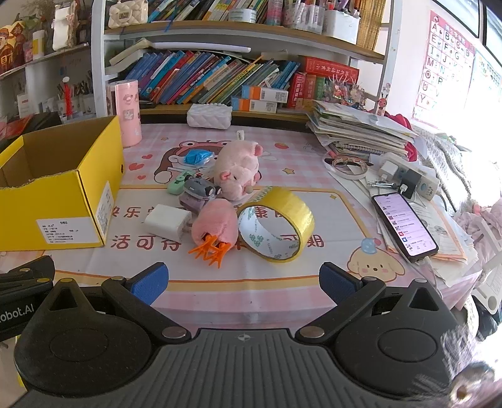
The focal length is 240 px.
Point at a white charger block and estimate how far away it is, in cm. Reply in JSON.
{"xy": [168, 225], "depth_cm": 28.9}
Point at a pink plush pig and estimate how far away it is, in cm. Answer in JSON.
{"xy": [238, 169], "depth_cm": 36.1}
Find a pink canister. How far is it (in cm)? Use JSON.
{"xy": [127, 113], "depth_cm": 47.5}
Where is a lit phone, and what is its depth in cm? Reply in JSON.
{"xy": [403, 226], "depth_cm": 34.5}
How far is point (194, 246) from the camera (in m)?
0.299
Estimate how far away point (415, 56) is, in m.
0.753
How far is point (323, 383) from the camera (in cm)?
3.8
